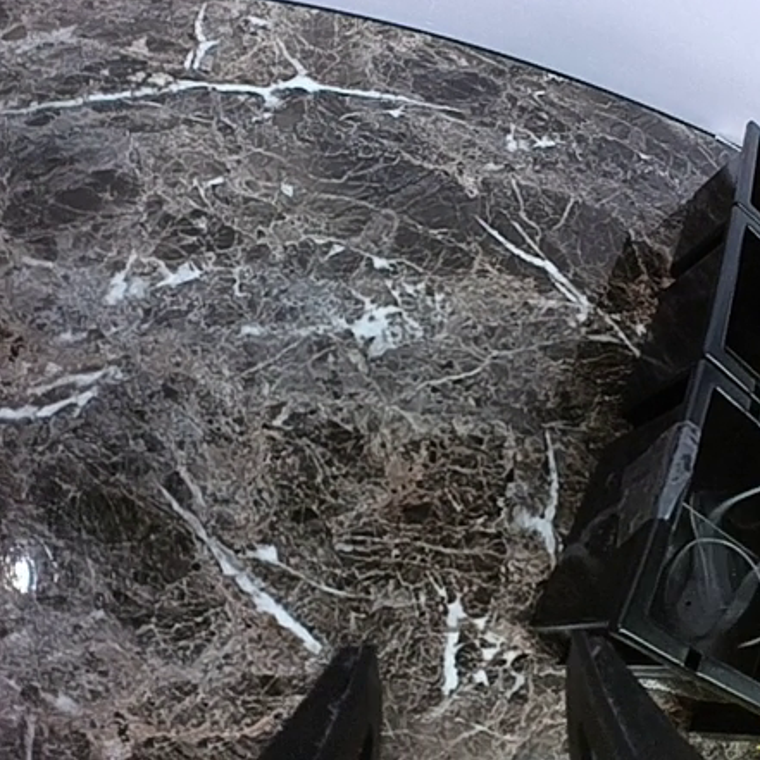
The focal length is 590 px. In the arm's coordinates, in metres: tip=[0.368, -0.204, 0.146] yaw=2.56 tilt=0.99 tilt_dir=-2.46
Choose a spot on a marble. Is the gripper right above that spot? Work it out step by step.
Marble: at (293, 283)
Going straight down, the gripper lands at: (326, 656)
Offset right in the image ~ -0.028 m
Offset up in the image ~ 0.157 m
Image right, in the arm's axes = (cos(yaw), sin(yaw)) = (cos(2.56), sin(2.56)) = (-0.836, 0.549)
Image up, in the arm's axes = (-sin(yaw), cos(yaw)) = (-0.549, -0.836)
Move = offset right * image right + offset up * image up = -0.028 * (-0.836, 0.549) + 0.157 * (-0.549, -0.836) = (-0.063, -0.147) m
New position = tip + move = (0.368, -0.204) + (-0.063, -0.147) = (0.305, -0.351) m
Distance to move = sqrt((-0.063)**2 + (-0.147)**2) = 0.160 m
Lined up (within 0.02 m)? 0.160 >= 0.02, so no
